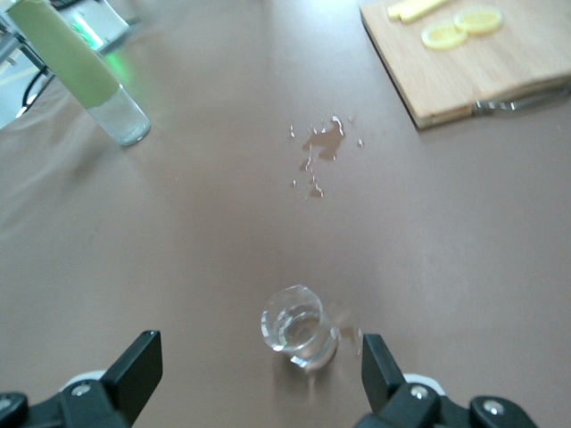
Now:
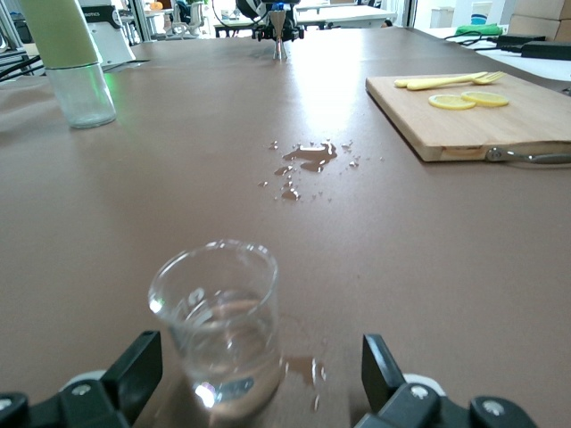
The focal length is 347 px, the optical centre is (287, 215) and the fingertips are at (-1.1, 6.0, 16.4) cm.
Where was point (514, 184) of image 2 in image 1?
[496, 141]
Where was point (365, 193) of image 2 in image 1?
[373, 178]
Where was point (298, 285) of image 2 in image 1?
[335, 277]
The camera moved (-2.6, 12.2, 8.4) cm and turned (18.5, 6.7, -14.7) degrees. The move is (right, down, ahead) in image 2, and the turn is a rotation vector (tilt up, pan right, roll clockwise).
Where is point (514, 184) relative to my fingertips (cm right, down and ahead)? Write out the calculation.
Match in image 1: (496, 141)
Lens distortion: small
Corrected for the turn = (496, 141) rotated by (-18.5, -6.7, 14.7) degrees = (443, 302)
Parallax in y = 302 - 184 = 118 px
Pixels from centre = 302 - 215 = 87 px
Depth = (focal length · move down - pixels from centre · move ahead) / parallax = (347 · 12.2 - 87 · 8.4) / 118 = (4233.4 - 730.8) / 118 = 3502.6 / 118 = 29.7 cm
Right of the camera ≈ 19.6 cm
Down from the camera ≈ -2.7 cm
From the fingertips = (right, down, depth) - fingertips = (19.6, -2.7, 29.7) - (-1.1, 6.0, 16.4) = (20.7, -8.7, 13.3) cm
Would the fingertips close on that exact spot? no
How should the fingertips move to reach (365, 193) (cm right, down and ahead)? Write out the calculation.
Match in image 1: (373, 178)
Lens distortion: small
Corrected for the turn = (373, 178) rotated by (-18.5, -6.7, 14.7) degrees = (325, 308)
Parallax in y = 308 - 193 = 115 px
Pixels from centre = 308 - 215 = 93 px
Depth = (focal length · move down - pixels from centre · move ahead) / parallax = (347 · 12.2 - 93 · 8.4) / 115 = (4233.4 - 781.2) / 115 = 3452.2 / 115 = 30.0 cm
Right of the camera = (x - centre x) · depth / focal length = (365 - 287) · 30.0 / 347 = 6.7 cm
Down from the camera = (y - centre y) · depth / focal length = (193 - 215) · 30.0 / 347 = -1.9 cm
From the fingertips = (right, down, depth) - fingertips = (6.7, -1.9, 30.0) - (-1.1, 6.0, 16.4) = (7.8, -7.9, 13.6) cm
Would the fingertips close on that exact spot? no
